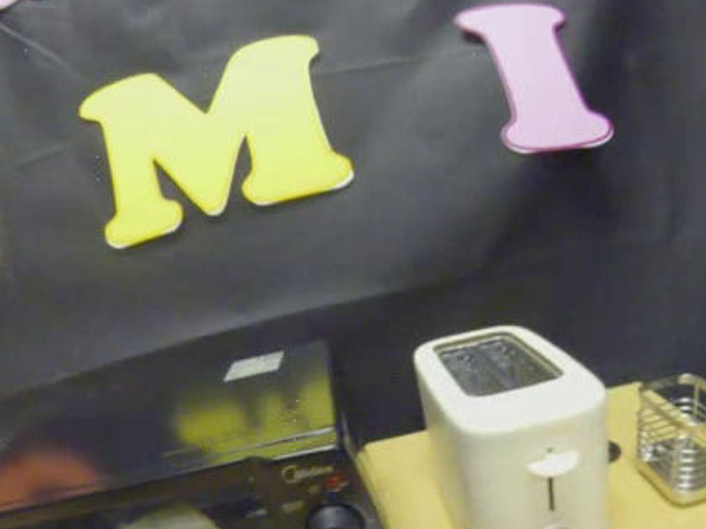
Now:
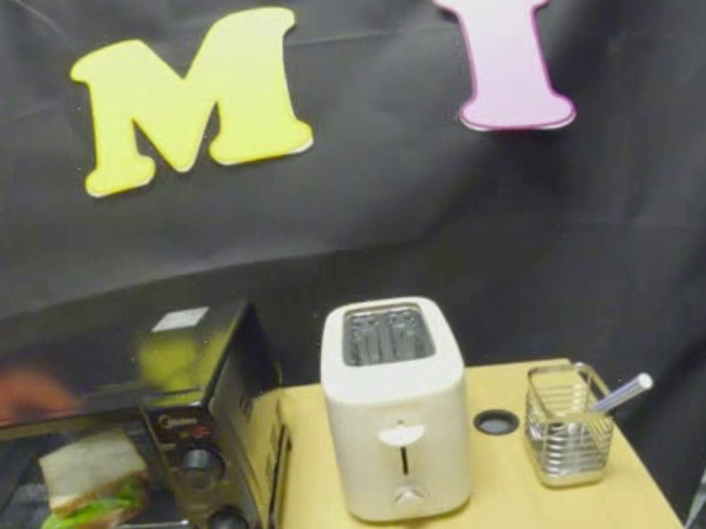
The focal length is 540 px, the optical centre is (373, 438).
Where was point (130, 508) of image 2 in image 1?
out of view
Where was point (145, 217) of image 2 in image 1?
[174, 268]
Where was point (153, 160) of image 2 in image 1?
[180, 203]
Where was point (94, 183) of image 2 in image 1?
[115, 233]
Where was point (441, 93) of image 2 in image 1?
[478, 117]
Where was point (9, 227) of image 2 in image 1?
[19, 287]
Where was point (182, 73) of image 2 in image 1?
[204, 107]
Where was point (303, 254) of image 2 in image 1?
[356, 297]
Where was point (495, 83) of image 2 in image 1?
[531, 104]
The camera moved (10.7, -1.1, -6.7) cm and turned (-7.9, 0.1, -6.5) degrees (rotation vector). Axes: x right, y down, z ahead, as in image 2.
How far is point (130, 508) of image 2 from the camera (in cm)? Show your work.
Match in image 1: out of view, so can't triangulate
Estimated depth ≈ 50.2 cm
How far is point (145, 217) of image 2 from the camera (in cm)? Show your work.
Match in image 1: (174, 268)
Lens distortion: too large to triangulate
Estimated depth ≈ 71.0 cm
